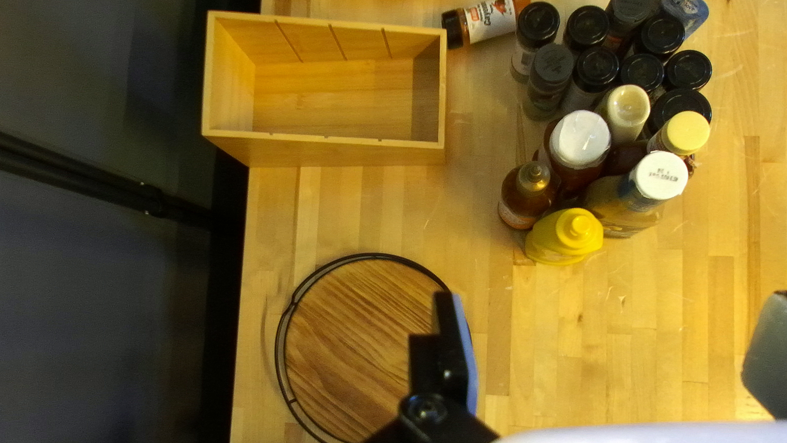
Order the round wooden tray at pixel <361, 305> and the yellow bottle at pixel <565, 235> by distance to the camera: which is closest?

Looks like the yellow bottle.

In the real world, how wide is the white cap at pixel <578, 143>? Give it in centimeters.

About 5.7 cm across.

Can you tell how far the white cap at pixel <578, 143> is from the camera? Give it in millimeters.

Approximately 511 mm.

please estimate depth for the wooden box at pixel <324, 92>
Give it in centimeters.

70.1 cm from the camera.

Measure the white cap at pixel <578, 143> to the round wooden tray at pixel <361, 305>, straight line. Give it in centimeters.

I get 31.0 cm.

